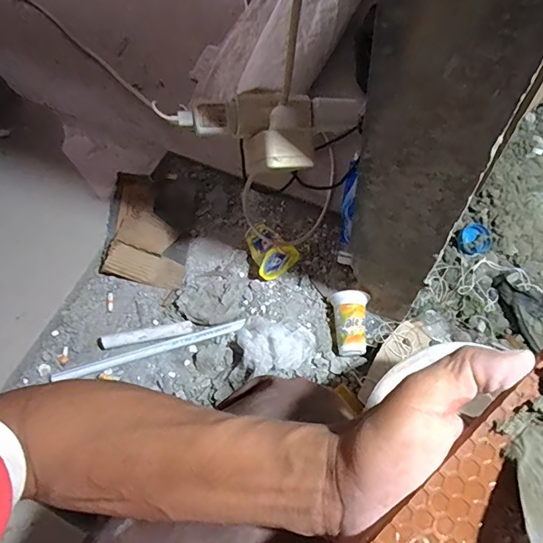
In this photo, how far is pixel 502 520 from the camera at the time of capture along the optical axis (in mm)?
200

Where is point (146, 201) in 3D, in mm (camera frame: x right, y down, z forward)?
(-236, -132, 836)

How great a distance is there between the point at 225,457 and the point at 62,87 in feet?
3.435

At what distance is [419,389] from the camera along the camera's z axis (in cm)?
20.5

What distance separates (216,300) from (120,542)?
1.493 ft

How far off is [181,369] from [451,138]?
540mm

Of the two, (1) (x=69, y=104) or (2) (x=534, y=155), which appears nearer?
(2) (x=534, y=155)

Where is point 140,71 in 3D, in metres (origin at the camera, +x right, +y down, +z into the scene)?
(-0.287, -0.439, 0.978)

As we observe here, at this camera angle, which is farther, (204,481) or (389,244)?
(389,244)

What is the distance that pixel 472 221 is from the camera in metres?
0.831

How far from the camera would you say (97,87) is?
93.4 cm

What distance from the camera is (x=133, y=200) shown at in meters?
0.825

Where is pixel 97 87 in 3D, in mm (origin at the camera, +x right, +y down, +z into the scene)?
(-364, -385, 934)

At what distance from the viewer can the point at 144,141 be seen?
901mm

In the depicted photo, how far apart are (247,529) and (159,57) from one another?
989 mm

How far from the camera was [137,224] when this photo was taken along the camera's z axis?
30.53 inches

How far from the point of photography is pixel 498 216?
83.1 cm

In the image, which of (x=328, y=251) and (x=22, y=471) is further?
(x=328, y=251)

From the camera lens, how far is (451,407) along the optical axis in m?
0.207

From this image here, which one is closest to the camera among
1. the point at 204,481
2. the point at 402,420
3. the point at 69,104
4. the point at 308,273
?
the point at 402,420

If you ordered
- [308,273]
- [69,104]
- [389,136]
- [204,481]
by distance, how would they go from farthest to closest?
[69,104]
[308,273]
[389,136]
[204,481]

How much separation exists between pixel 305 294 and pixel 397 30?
0.492 meters

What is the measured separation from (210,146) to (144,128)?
0.446 ft
